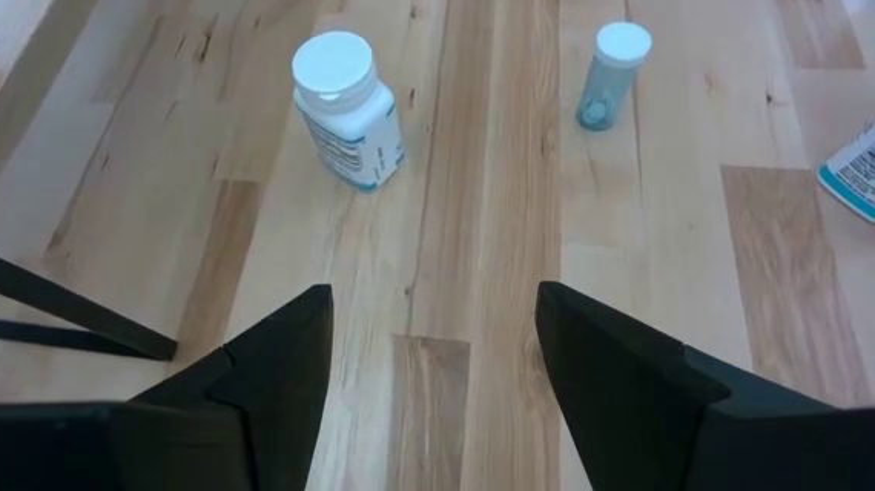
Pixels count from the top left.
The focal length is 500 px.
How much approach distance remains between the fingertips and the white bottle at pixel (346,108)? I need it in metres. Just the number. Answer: 0.145
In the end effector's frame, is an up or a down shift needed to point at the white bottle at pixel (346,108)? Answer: up
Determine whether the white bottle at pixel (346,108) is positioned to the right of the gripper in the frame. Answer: nope
